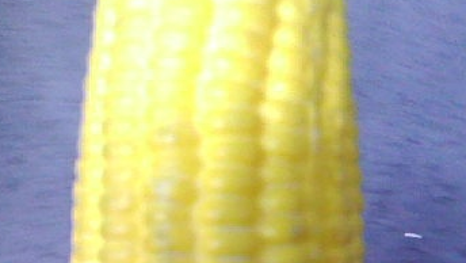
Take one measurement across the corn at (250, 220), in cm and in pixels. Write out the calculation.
Physical size ≈ 4.3 cm
Opposite edges: (73, 220), (363, 220)
Size in the image = 363 - 73 = 290 px
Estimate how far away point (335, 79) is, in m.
0.095
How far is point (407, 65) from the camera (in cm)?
30.4
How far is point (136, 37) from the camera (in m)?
0.088
